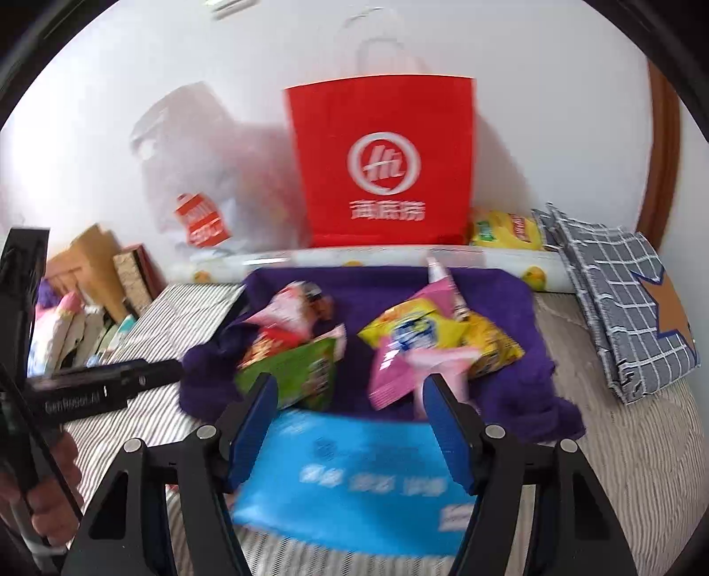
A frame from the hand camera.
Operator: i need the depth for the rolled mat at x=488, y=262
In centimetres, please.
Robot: 31.4 centimetres
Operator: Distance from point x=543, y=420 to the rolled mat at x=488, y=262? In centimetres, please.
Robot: 21.5 centimetres
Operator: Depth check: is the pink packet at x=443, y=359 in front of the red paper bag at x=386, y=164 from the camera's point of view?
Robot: yes
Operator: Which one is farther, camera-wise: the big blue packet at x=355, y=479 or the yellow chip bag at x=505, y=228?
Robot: the yellow chip bag
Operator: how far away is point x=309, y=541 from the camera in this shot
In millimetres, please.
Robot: 105 millimetres
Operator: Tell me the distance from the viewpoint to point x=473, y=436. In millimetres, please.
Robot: 72 millimetres
